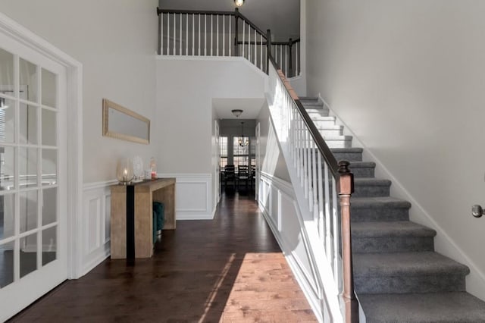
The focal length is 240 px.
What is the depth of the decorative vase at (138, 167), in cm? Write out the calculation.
Edges: (137, 155), (139, 181)
Physical size ≈ 34.1 cm
Size in pixels = √((139 − 137)² + (181 − 155)²) = 26 px
Distance from the camera = focal length × physical size ÷ size in pixels = 240 × 34.1 ÷ 26 = 314.8 cm
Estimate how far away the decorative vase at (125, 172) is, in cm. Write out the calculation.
Edges: (125, 157), (125, 184)
Physical size ≈ 31.4 cm
Size in pixels = 184 − 157 = 27 px
Distance from the camera = focal length × physical size ÷ size in pixels = 240 × 31.4 ÷ 27 = 279.1 cm
